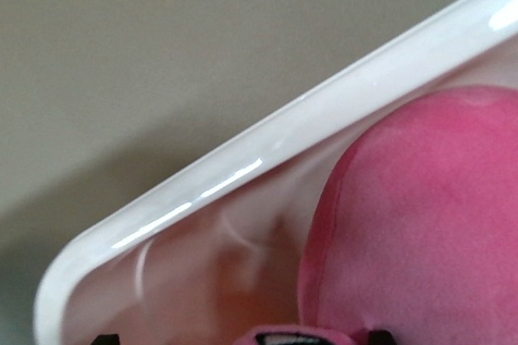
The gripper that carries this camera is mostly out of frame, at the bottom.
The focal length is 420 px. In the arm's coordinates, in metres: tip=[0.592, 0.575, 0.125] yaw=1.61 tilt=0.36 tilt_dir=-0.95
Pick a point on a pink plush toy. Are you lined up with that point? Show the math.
Pink plush toy: at (465, 230)
Where the gripper would land: (245, 341)
Error right in the image ≈ 0.075 m
Error up in the image ≈ 0.047 m
Image right, in the arm's axes = (cos(yaw), sin(yaw)) = (cos(1.61), sin(1.61)) = (-0.039, 0.999)
Image up, in the arm's axes = (-sin(yaw), cos(yaw)) = (-0.999, -0.039)
Move = error right × image right + error up × image up = 0.075 × (-0.039, 0.999) + 0.047 × (-0.999, -0.039) = (-0.050, 0.073) m
Target = tip + move = (0.592, 0.575) + (-0.050, 0.073) = (0.542, 0.648) m
Distance to move = √((-0.050)² + 0.073²) = 0.088 m
Lined up (within 0.02 m)? 0.088 ≥ 0.02, so no
